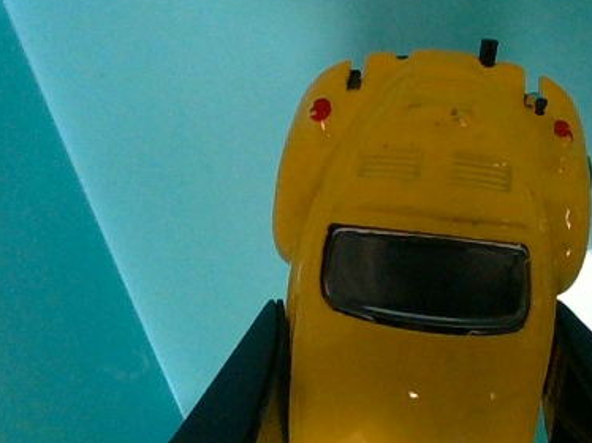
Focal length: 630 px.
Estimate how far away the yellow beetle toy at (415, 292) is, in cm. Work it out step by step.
Physical size ≈ 3.4 cm
Edge pixels: (288, 292), (559, 292)
Size in pixels = 559 - 288 = 271 px
Depth = focal length × physical size / size in pixels = 630 × 3.4 / 271 = 7.9 cm
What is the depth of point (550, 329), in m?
0.08
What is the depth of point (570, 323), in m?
0.08
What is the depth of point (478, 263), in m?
0.08
